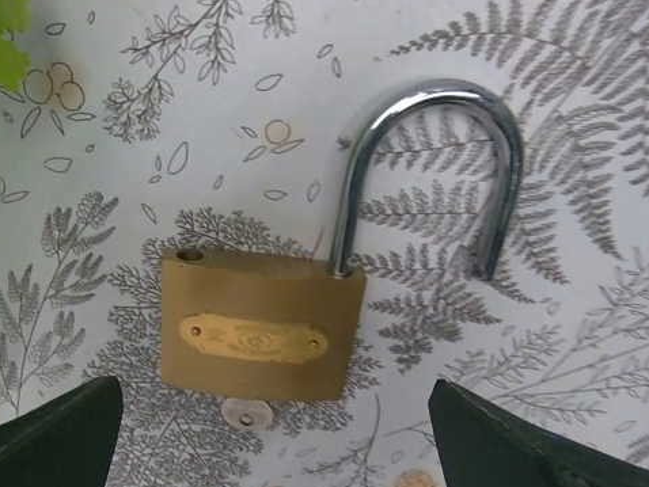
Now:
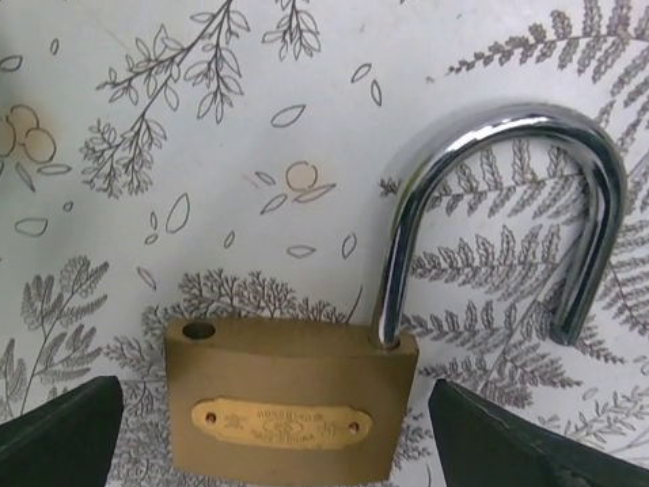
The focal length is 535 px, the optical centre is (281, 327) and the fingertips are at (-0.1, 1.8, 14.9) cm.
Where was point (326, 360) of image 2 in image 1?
[293, 282]
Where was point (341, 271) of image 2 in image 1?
[307, 213]
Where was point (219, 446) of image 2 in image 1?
[201, 358]
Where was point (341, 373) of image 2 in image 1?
[304, 295]
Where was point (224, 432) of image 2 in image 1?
[206, 344]
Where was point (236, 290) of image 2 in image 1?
[222, 227]
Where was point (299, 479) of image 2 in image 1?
[266, 392]
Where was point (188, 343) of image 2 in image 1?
[180, 263]
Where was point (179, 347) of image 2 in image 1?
[173, 266]
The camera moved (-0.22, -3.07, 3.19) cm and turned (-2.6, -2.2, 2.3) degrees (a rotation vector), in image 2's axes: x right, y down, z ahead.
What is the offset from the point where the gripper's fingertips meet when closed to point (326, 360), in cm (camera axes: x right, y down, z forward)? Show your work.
Match in image 1: (293, 282)
Lens distortion: small
Without the rotation = (293, 282) rotated by (2.6, 2.2, -2.3) degrees = (311, 256)
Parallax in y = 256 - 360 = -104 px
Pixels from centre = 256 - 327 = -71 px
Depth = (focal length * move down - pixels from centre * move ahead) / parallax = (535 * (-3.07) - (-71) * 3.19) / (-104) = (-1642.45 - (-226.49)) / (-104) = -1415.96 / (-104) = 13.6 cm
Right of the camera = (x - centre x) * depth / focal length = (326 - 281) * 13.6 / 535 = 1.1 cm
Down from the camera = (y - centre y) * depth / focal length = (360 - 327) * 13.6 / 535 = 0.8 cm
Offset = (right, down, depth) - fingertips = (1.1, 0.8, 13.6) - (-0.1, 1.8, 14.9) = (1.2, -1.0, -1.3) cm
If I closed now, would that point be between the fingertips? maybe
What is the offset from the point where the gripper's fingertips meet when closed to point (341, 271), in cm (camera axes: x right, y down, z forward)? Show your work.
Match in image 1: (307, 213)
Lens distortion: small
Without the rotation = (307, 213) rotated by (2.6, 2.2, -2.3) degrees = (323, 186)
Parallax in y = 186 - 271 = -85 px
Pixels from centre = 186 - 327 = -141 px
Depth = (focal length * move down - pixels from centre * move ahead) / parallax = (535 * (-3.07) - (-141) * 3.19) / (-85) = (-1642.45 - (-449.79)) / (-85) = -1192.66 / (-85) = 14.0 cm
Right of the camera = (x - centre x) * depth / focal length = (341 - 281) * 14.0 / 535 = 1.6 cm
Down from the camera = (y - centre y) * depth / focal length = (271 - 327) * 14.0 / 535 = -1.5 cm
Offset = (right, down, depth) - fingertips = (1.6, -1.5, 14.0) - (-0.1, 1.8, 14.9) = (1.7, -3.3, -0.9) cm
If I closed now, would that point be between the fingertips? no
